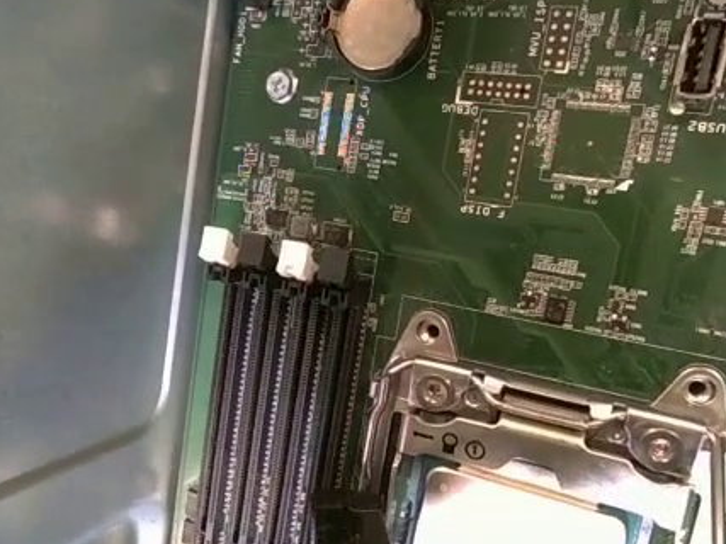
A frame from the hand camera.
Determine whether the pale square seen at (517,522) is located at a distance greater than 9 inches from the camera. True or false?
False
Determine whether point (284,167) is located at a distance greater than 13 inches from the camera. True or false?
False
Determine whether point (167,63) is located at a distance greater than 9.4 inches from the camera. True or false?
False
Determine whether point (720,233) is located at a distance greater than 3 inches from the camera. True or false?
True
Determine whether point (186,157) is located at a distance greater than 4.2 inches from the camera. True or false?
True
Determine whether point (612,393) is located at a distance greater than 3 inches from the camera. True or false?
True
